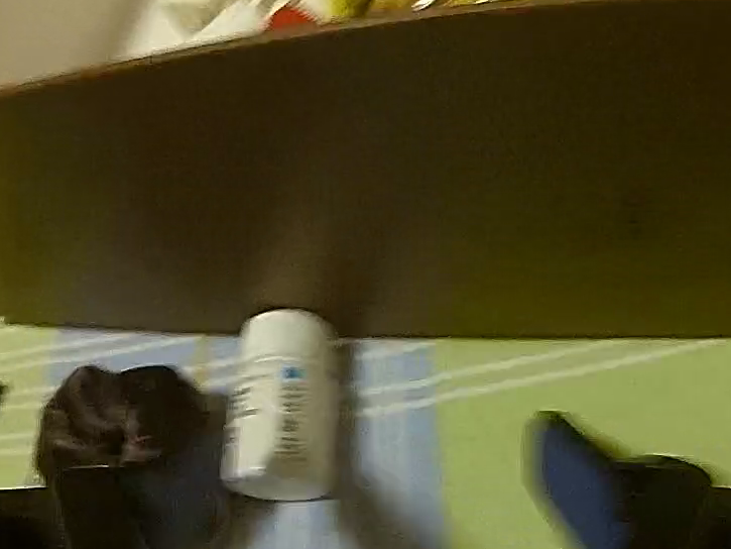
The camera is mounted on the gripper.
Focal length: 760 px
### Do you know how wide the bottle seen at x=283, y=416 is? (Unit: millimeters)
Close to 30 millimeters.

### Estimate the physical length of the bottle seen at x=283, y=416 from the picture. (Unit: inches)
It's about 2.0 inches long.

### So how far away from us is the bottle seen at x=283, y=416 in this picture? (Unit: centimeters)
The camera is 18.7 centimeters from the bottle seen at x=283, y=416.

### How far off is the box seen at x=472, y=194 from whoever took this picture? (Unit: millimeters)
Roughly 140 millimeters from the viewpoint.

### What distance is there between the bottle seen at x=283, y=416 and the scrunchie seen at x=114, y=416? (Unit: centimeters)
Close to 4.8 centimeters.

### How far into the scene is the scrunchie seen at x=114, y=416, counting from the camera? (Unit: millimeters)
Approximately 193 millimeters.

